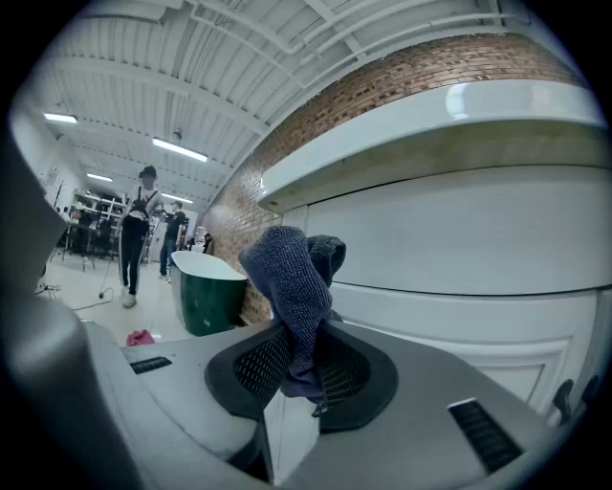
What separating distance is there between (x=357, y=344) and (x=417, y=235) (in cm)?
9.7

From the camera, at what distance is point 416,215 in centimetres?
10.5

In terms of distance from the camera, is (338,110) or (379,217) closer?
(379,217)

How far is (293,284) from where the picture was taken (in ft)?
0.250

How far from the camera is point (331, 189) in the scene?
0.499 ft

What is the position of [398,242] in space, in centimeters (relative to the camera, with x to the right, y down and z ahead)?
(8.1, 0.0, 11.3)

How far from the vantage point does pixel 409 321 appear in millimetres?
94

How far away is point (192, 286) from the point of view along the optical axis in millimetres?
942

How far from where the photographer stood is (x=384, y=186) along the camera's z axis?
0.127 m

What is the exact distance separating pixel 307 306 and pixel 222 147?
3893 mm

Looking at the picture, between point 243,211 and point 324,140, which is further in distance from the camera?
point 243,211

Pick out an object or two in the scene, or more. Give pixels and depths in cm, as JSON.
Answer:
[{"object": "dark blue cloth", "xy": [293, 286], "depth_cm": 7.6}]

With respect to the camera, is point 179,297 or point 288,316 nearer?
point 288,316

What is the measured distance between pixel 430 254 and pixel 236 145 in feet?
12.129

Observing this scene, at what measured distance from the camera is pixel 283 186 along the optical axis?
163 millimetres

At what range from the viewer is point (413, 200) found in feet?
0.353

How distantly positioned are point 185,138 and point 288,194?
3.907 metres

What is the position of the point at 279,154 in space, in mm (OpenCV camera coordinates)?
(-281, -978, 1448)
